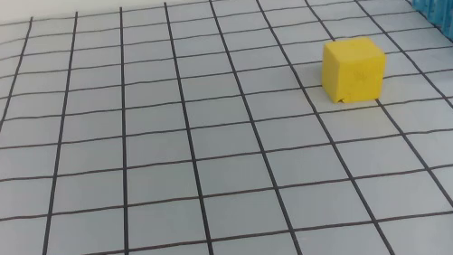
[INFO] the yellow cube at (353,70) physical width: 4.8 centimetres.
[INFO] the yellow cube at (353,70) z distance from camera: 41.4 centimetres.
